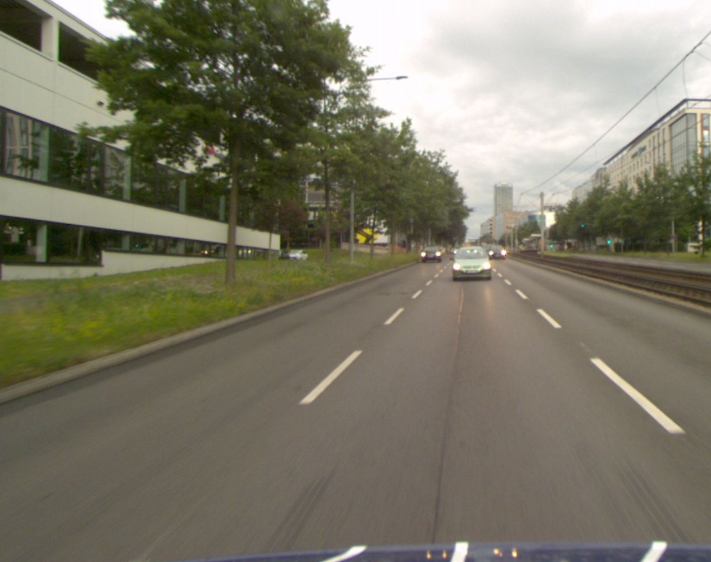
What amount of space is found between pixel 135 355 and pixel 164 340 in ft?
3.82

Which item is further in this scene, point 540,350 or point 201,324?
point 201,324

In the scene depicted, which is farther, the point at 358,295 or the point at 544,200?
the point at 544,200

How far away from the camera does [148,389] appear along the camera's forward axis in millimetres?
7942

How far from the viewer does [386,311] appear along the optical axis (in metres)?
15.3

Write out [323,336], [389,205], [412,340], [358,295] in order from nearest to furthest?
[412,340] < [323,336] < [358,295] < [389,205]

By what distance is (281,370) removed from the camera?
28.3 ft

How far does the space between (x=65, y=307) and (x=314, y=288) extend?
374 inches

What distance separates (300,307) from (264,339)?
5.62m

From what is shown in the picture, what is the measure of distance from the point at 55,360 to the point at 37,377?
0.96m

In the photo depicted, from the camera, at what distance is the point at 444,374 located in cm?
764

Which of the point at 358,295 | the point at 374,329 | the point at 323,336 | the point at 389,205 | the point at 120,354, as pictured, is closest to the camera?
the point at 120,354

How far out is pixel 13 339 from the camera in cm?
1025

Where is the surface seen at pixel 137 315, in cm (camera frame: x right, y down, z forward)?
(-433, 67, 1333)

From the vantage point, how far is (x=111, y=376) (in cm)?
892

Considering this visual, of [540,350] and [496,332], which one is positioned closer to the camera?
[540,350]

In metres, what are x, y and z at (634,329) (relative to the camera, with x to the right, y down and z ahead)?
(5.20, 0.90, 10.11)

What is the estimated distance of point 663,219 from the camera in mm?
65153

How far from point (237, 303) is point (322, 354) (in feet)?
20.1

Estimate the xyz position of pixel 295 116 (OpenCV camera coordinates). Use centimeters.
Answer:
(-160, -491, 1776)

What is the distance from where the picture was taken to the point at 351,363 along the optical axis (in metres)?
8.73

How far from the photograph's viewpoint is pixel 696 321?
1042 centimetres

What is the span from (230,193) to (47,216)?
12536 millimetres
